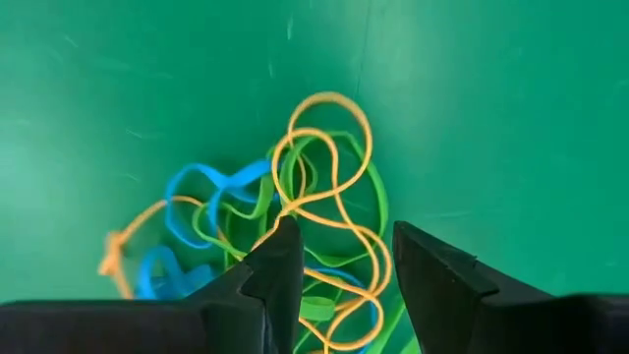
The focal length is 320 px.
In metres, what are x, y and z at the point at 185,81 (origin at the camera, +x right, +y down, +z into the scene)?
(-0.060, -0.043, 0.144)

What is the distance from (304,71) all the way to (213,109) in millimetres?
45

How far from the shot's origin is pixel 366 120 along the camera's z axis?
0.470 ft

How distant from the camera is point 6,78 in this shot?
147mm

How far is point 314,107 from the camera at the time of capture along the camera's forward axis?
0.143m

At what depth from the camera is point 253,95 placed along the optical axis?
0.471 feet

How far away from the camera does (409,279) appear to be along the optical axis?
0.086 meters

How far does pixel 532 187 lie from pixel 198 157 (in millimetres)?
156

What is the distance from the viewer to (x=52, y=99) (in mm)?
148

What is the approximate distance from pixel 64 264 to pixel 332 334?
14.4 cm

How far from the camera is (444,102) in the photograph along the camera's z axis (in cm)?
14.1

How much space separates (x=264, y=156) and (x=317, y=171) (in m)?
0.026

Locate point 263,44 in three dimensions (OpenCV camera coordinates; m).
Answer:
(-0.024, -0.058, 0.139)

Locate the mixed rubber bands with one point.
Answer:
[292, 206]

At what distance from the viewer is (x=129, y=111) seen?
14.7 centimetres

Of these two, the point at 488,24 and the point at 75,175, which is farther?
the point at 75,175
